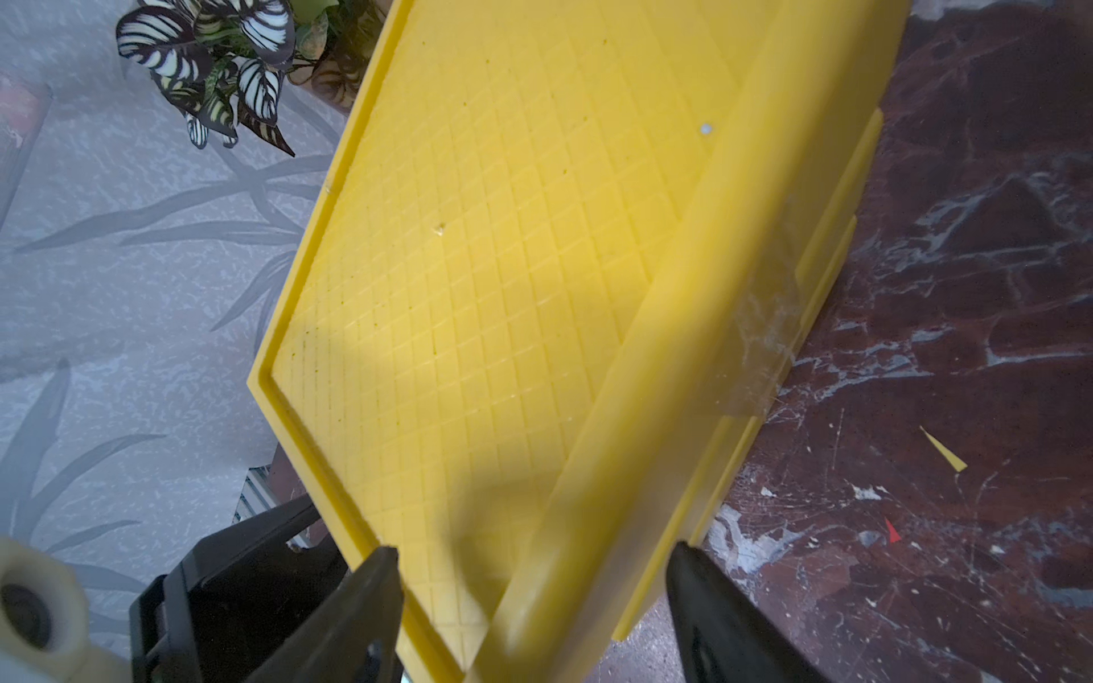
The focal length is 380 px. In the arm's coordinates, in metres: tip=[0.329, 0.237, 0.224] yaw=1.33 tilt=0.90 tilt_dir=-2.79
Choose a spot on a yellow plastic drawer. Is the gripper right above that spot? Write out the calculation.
Yellow plastic drawer: pixel (571, 257)
Spot straight below the gripper: (535, 562)
Error right in the image ≈ 0.015 m
Error up in the image ≈ 0.070 m
Image right, in the arm's axes = (cos(yaw), sin(yaw)) = (cos(1.33), sin(1.33)) = (0.238, 0.971)
Image up, in the arm's axes = (-sin(yaw), cos(yaw)) = (-0.971, 0.238)
Move = error right * image right + error up * image up = 0.015 * (0.238, 0.971) + 0.070 * (-0.971, 0.238) = (-0.064, 0.031) m
Target = tip + move = (0.329, 0.237) + (-0.064, 0.031) = (0.265, 0.268) m
Distance to move = sqrt((-0.064)^2 + 0.031^2) = 0.071 m
Lined up (within 0.02 m)? 0.071 >= 0.02, so no
